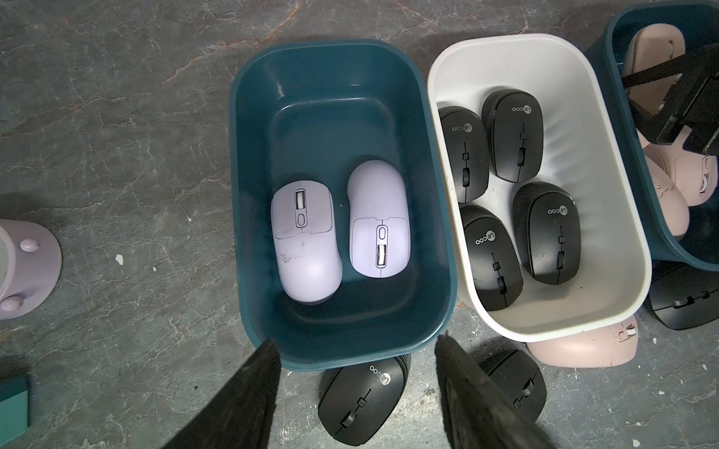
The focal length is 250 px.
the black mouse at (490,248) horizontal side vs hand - Right.
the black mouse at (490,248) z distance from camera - 24 cm.
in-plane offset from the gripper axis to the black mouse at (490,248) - Right: 12 cm and down: 5 cm.
